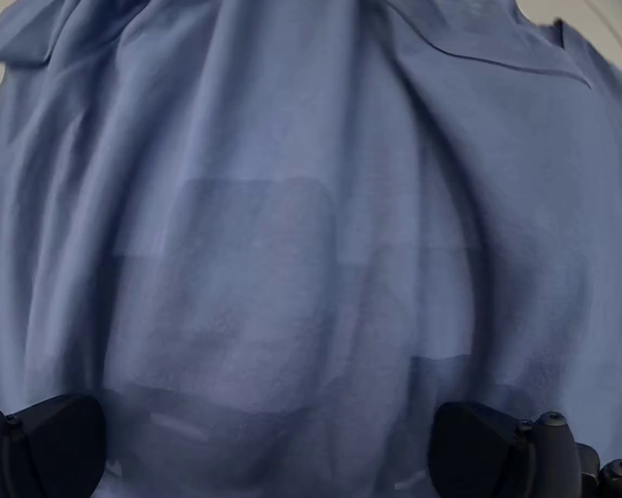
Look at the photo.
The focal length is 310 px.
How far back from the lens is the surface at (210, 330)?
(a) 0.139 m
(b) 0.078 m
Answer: b
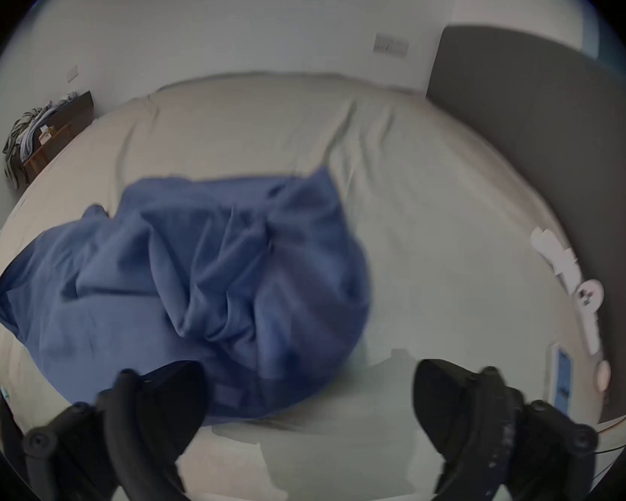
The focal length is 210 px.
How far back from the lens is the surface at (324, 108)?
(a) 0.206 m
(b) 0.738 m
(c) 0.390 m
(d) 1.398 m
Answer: c
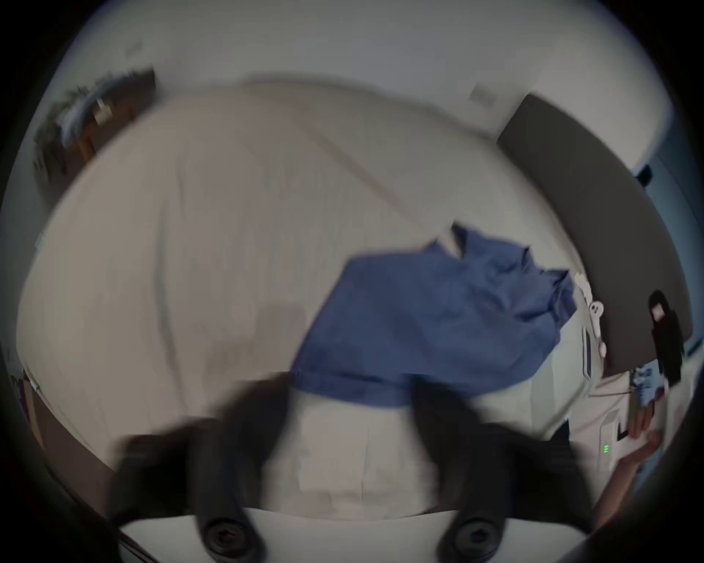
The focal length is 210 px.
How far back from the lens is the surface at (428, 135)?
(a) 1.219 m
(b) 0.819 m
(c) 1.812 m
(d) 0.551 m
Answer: d
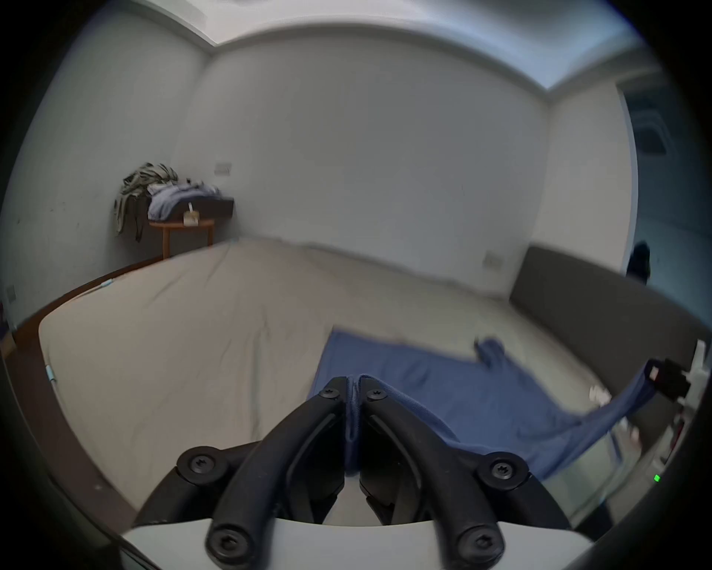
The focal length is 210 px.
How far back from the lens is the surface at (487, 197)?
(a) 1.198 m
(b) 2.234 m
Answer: a
